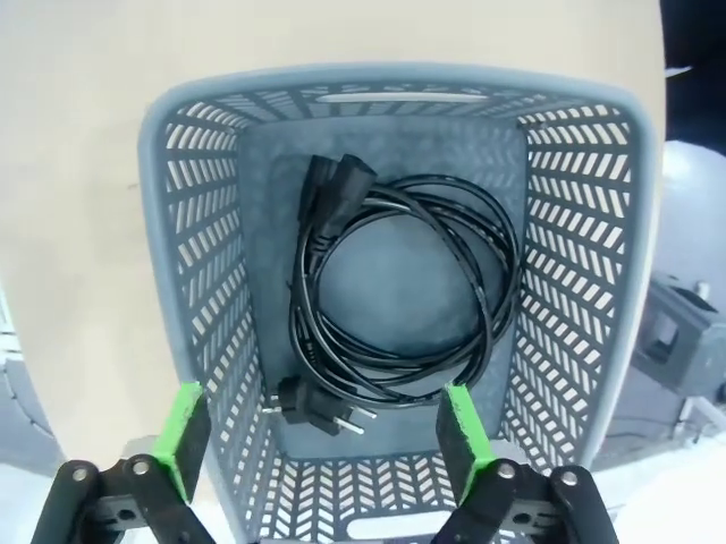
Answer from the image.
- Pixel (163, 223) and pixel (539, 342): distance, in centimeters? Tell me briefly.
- The 3D distance between pixel (163, 223) and pixel (539, 342) comes to 24.7 centimeters.
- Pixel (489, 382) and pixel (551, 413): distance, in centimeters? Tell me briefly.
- The 3D distance between pixel (489, 382) and pixel (551, 413) comes to 7.8 centimeters.
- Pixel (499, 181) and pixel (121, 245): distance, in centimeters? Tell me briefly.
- The 3D distance between pixel (499, 181) and pixel (121, 245) comes to 28.1 centimeters.
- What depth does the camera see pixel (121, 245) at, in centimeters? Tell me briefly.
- The camera depth at pixel (121, 245) is 27.5 centimeters.
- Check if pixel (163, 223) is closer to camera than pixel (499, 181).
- Yes.
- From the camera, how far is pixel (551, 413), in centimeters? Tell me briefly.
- From the lens, pixel (551, 413) is about 25.3 centimeters away.
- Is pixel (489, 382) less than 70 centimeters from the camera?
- Yes.
